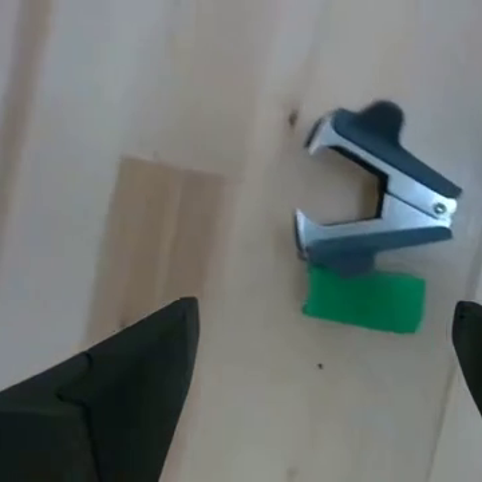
Which side of the staple remover seen at (384, 177) are the jaws on in the picture, left or right? Return JSON.
=> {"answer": "left"}
gripper needs to back off from the staple remover seen at (384, 177) — up or down in the frame? Return JSON.
=> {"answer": "down"}
